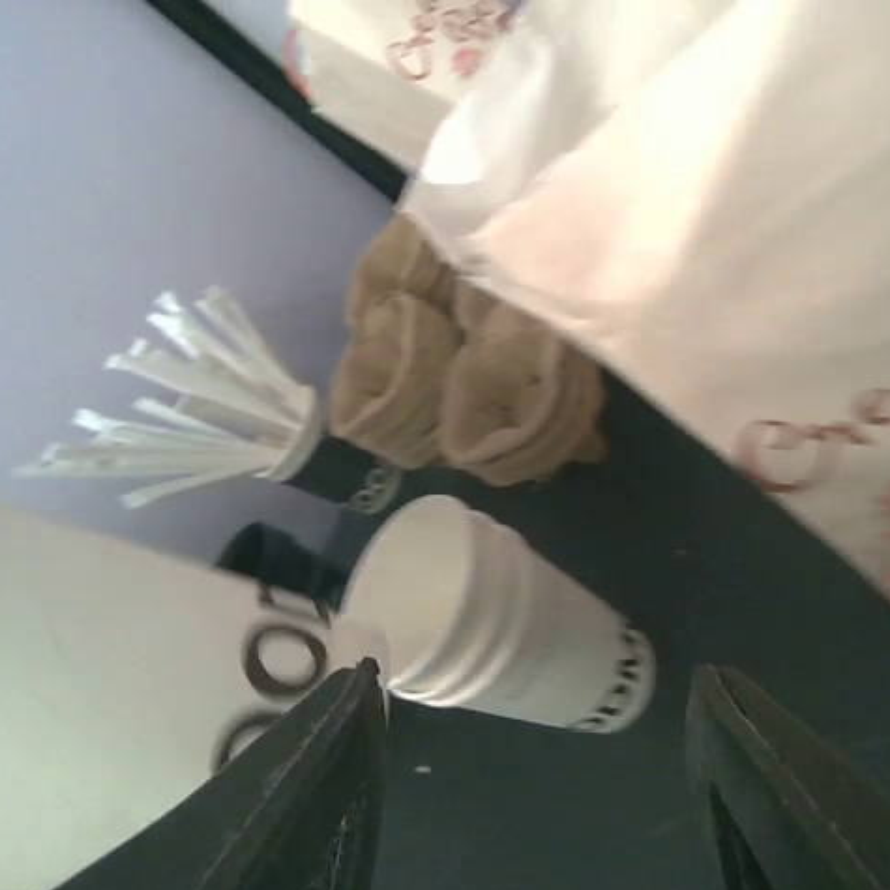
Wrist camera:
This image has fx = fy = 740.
object width the lidless white cup at pixel (497, 636) (centimetres)	7.6
max dimension of the lidless white cup at pixel (497, 636) (centimetres)	15.2
foreground pick, the lidless white cup at pixel (497, 636) vs the bag at pixel (834, 235)	bag
